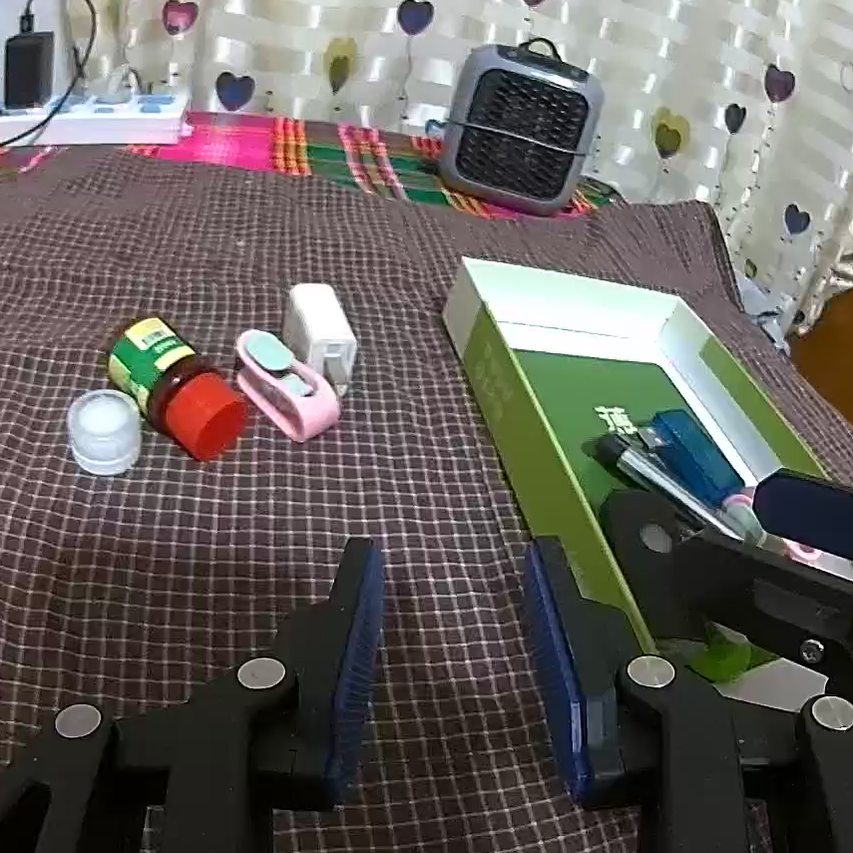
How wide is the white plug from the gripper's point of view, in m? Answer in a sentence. That'd be about 0.025 m.
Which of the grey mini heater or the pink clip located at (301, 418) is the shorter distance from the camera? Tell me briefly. Should be the pink clip.
